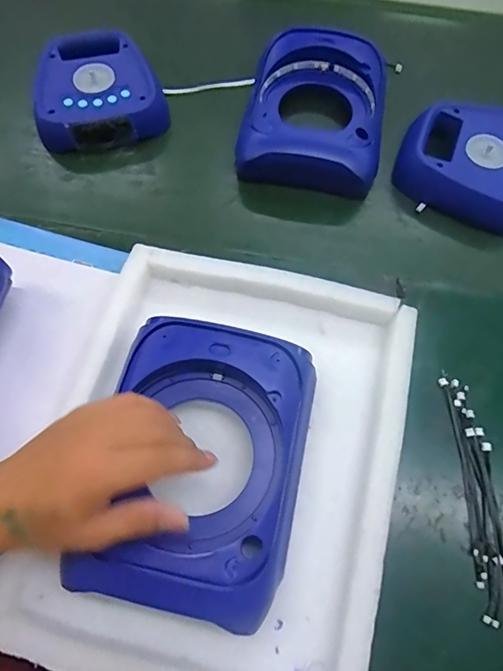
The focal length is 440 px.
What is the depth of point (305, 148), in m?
0.53
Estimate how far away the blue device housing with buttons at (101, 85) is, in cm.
58.0
